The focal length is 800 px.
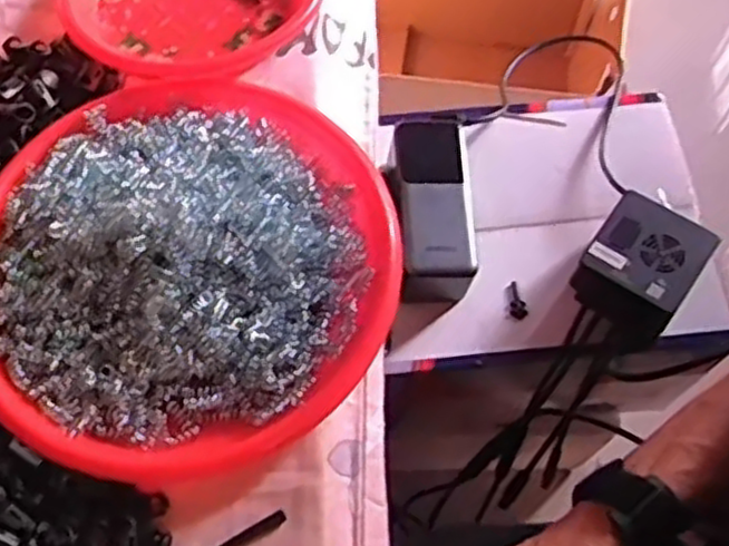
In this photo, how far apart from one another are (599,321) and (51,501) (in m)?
0.397

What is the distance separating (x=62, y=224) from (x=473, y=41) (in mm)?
852

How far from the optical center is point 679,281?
0.553 meters

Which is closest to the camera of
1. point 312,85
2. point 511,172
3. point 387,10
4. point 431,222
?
point 312,85

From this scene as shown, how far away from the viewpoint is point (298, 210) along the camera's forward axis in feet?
1.424

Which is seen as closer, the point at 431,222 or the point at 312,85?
the point at 312,85

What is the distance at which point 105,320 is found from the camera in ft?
1.329

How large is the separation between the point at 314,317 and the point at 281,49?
18.4cm

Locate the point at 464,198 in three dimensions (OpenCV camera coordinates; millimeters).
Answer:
(73, -54, 586)

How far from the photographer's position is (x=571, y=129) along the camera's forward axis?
669 mm

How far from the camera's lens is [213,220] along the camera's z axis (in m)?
0.418

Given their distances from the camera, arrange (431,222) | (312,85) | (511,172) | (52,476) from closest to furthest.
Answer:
(52,476) → (312,85) → (431,222) → (511,172)

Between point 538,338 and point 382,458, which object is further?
point 538,338

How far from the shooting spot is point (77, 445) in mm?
381

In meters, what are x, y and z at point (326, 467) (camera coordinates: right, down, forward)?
(-0.019, 0.097, 0.399)

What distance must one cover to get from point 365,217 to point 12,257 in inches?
7.43

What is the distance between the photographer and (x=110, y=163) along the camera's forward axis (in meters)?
0.439

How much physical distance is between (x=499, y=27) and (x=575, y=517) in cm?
84.7

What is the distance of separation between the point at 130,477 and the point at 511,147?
405mm

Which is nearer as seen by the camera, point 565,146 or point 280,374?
point 280,374

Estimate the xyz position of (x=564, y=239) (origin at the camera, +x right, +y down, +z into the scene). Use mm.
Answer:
(156, -26, 627)

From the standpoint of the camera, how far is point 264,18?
0.503 meters

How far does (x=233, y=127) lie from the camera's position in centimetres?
45.6
